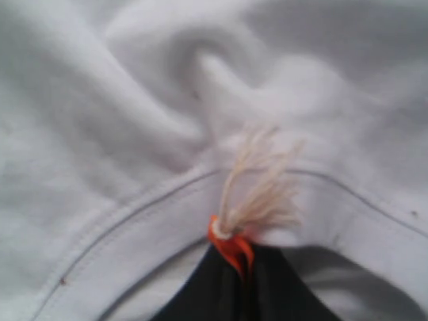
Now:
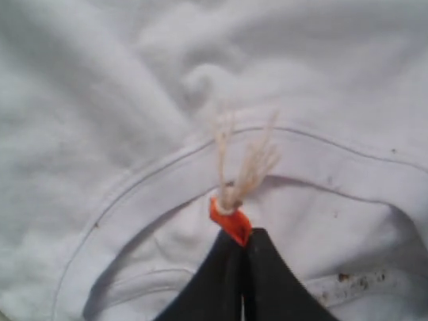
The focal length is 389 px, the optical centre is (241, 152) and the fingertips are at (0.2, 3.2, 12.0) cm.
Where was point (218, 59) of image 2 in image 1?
[227, 52]
